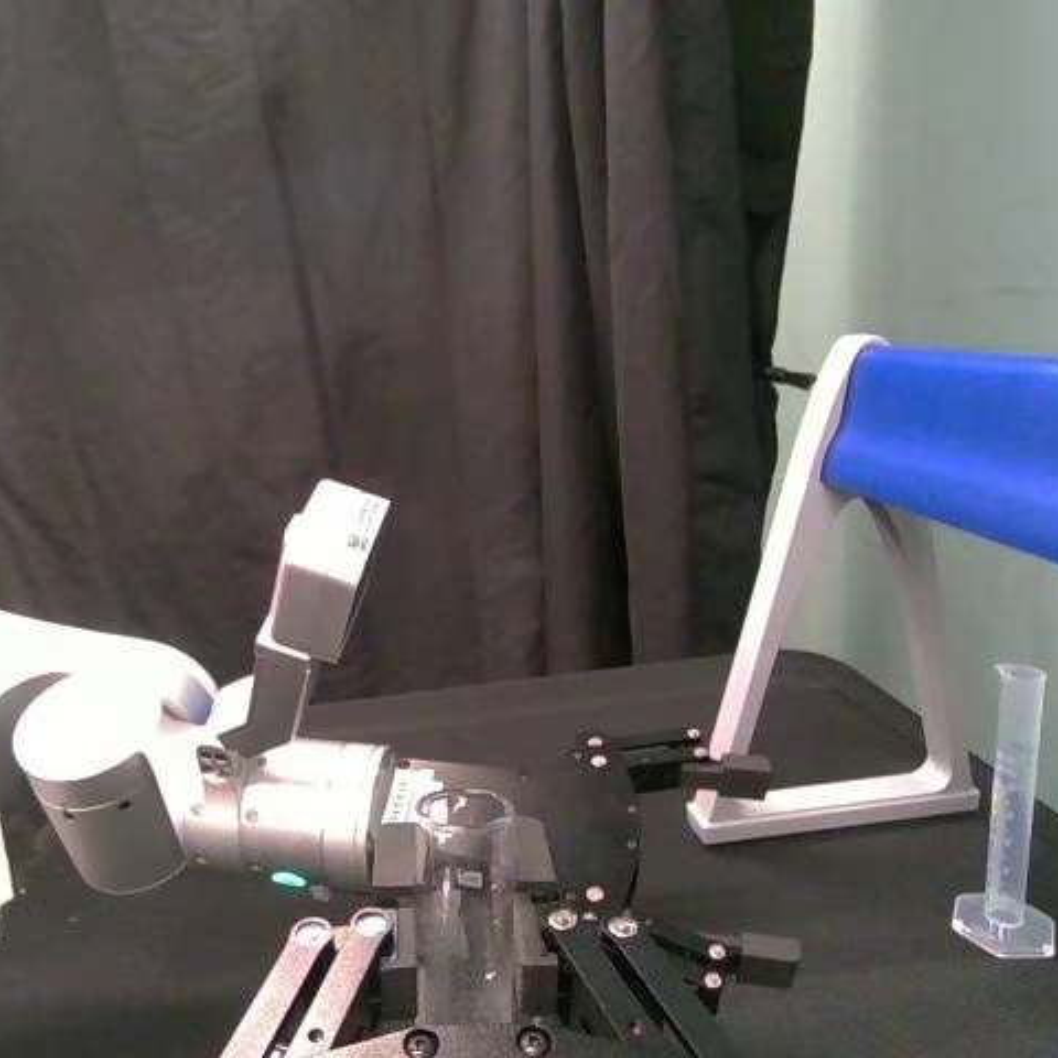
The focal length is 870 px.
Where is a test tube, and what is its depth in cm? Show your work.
Location: (995, 920)
Endpoints: (1003, 664), (1003, 957)
Size in pixels = 957 - 664 = 293 px
Real size ≈ 13.7 cm
Depth = focal length · real size / size in pixels = 870 · 13.7 / 293 = 40.7 cm
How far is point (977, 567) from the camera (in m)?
0.93
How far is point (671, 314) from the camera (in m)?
0.79
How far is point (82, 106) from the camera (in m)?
1.10
